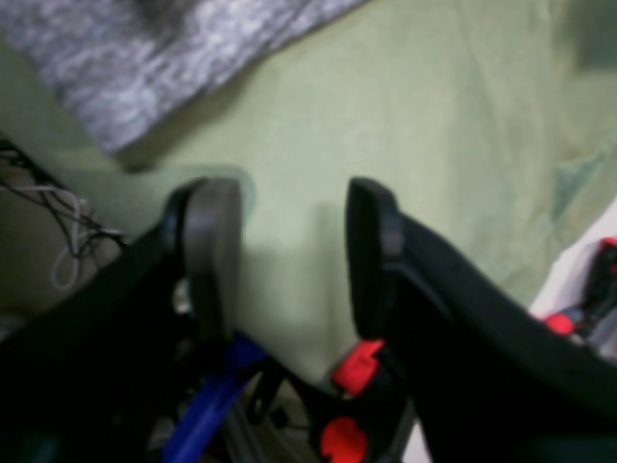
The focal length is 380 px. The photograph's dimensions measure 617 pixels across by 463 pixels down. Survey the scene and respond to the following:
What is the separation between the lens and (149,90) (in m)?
0.10

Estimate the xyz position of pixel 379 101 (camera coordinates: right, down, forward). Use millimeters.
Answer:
(27, -50, 147)

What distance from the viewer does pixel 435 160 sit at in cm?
17.4

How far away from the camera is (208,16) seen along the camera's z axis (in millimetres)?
104

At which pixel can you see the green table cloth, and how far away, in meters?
(402, 116), 0.156 meters

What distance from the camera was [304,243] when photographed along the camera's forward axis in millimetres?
144

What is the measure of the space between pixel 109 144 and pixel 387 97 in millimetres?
101

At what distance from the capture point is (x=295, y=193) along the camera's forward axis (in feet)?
0.45

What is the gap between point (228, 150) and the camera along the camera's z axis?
12.4 centimetres

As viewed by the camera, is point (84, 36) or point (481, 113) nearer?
point (84, 36)

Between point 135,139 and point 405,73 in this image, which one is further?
point 405,73

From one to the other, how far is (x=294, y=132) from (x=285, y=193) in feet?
0.07

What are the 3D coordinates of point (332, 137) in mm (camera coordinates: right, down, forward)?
(8, -34, 139)

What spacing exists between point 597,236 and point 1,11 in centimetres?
38.5

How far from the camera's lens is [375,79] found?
143mm

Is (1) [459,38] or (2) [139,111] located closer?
(2) [139,111]

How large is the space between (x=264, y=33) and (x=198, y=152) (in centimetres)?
4.1

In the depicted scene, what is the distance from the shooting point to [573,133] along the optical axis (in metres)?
0.23
